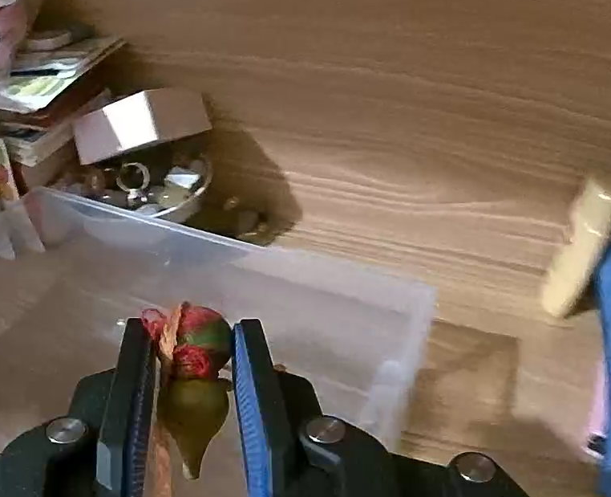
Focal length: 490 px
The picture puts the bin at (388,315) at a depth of 25.0 centimeters.
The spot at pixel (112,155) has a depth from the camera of 31.1 centimeters.
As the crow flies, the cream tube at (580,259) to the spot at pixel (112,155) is 32.0 centimeters.
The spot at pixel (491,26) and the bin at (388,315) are 18.1 centimeters apart.
